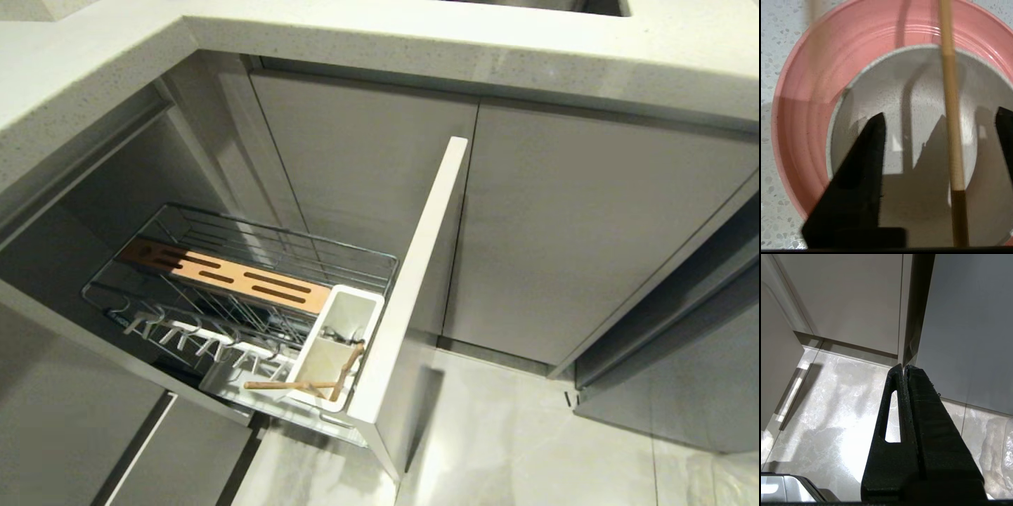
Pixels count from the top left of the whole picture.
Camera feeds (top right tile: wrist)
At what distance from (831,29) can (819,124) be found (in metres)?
0.06

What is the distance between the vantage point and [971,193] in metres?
0.15

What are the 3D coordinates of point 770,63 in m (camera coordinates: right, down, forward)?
(-0.077, -0.042, 0.166)

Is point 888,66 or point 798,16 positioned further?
point 798,16

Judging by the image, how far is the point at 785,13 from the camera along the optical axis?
173 mm

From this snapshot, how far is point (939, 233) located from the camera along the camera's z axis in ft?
0.48

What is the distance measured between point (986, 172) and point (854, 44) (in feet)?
0.42

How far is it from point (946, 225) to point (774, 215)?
0.11 meters

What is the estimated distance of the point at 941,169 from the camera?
0.519 feet

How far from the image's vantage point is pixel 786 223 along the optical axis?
14.5 centimetres

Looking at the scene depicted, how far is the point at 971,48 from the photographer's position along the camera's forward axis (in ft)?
0.57

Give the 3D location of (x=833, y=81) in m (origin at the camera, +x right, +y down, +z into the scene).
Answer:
(-0.036, -0.030, 0.162)

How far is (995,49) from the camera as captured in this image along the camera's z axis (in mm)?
166

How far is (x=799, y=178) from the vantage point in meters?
0.14

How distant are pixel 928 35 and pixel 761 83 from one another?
0.12 metres
